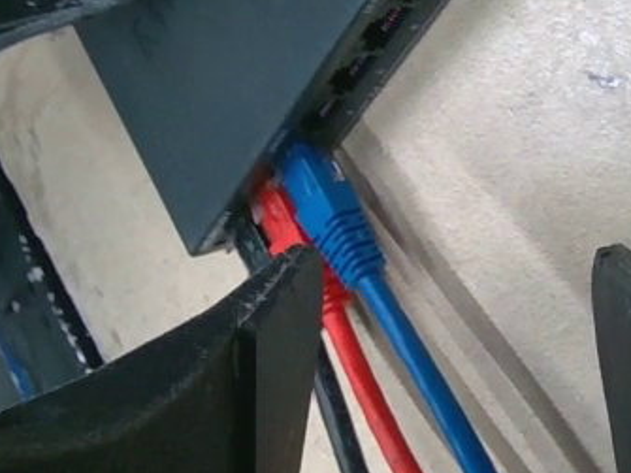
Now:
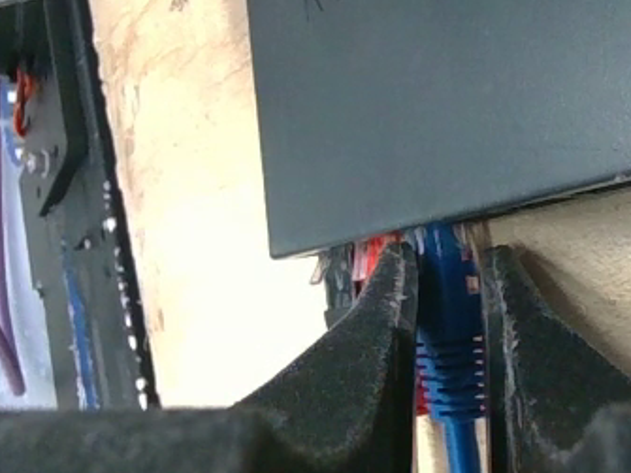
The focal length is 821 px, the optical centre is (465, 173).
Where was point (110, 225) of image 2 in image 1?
[36, 275]
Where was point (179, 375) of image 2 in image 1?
hidden
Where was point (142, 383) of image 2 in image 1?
hidden
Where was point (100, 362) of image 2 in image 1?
hidden
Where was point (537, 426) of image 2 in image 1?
on the gripper
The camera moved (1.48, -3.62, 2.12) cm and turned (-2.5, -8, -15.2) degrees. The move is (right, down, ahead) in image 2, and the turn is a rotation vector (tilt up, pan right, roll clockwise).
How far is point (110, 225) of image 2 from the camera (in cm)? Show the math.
Match in image 1: (36, 275)
Lens distortion: small
Without the rotation = (36, 275) rotated by (2.5, 8, 15.2) degrees = (166, 140)
Shift in y = 140 − 225 = -85 px
Pixels from centre = 140 − 173 = -33 px
Depth = (focal length × move down − pixels from centre × move ahead) ÷ shift = (821 × (-3.62) − (-33) × 2.12) ÷ (-85) = (-2972.02 − (-69.96)) ÷ (-85) = -2902.06 ÷ (-85) = 34.1 cm
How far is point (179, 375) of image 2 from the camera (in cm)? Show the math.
Match in image 1: hidden, so can't triangulate
Depth by eye ≈ 28.8 cm
